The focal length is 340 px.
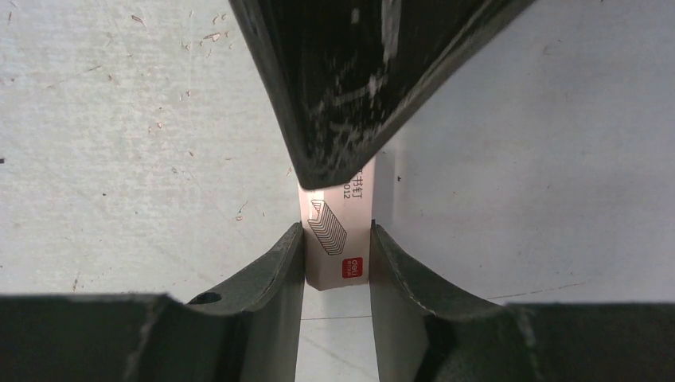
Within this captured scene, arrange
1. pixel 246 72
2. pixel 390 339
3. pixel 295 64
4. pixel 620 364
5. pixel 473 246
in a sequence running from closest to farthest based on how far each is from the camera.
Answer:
1. pixel 620 364
2. pixel 295 64
3. pixel 390 339
4. pixel 246 72
5. pixel 473 246

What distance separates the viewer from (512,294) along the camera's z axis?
0.546 feet

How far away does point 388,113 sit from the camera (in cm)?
7.2

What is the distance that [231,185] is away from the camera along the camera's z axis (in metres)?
0.15

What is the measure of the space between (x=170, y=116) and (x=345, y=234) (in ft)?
0.28

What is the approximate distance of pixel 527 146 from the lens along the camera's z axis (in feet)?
0.48

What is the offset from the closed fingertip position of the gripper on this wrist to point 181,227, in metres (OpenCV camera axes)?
(-0.070, -0.001, 0.003)

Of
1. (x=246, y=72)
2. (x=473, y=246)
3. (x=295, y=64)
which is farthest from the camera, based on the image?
(x=473, y=246)

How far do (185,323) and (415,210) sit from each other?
0.13 m

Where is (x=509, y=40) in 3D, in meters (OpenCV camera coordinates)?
(0.067, -0.059, 0.135)

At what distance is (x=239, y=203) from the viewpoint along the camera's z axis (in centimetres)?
15.0

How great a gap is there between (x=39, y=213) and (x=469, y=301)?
0.584 ft

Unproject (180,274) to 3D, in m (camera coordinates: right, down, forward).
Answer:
(-0.075, 0.039, 0.159)

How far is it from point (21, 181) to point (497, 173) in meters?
0.20

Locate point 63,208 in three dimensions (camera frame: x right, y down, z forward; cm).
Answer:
(-12.2, 0.8, 14.9)

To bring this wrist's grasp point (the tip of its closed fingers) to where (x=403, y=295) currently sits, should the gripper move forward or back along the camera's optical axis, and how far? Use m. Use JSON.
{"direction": "back", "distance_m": 0.074}

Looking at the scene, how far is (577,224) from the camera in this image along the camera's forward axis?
15.7 cm

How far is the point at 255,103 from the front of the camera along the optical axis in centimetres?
13.9

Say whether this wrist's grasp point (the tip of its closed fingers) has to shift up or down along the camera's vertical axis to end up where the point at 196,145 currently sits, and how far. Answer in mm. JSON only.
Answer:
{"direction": "up", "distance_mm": 36}

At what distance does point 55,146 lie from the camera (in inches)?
5.58

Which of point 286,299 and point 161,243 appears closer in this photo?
point 286,299

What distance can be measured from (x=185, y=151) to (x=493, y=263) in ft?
0.48

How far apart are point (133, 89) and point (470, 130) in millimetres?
139

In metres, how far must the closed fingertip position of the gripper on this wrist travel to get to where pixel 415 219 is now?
0.04

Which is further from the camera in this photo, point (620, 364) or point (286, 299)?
point (286, 299)

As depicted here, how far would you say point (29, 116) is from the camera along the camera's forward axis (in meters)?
0.14
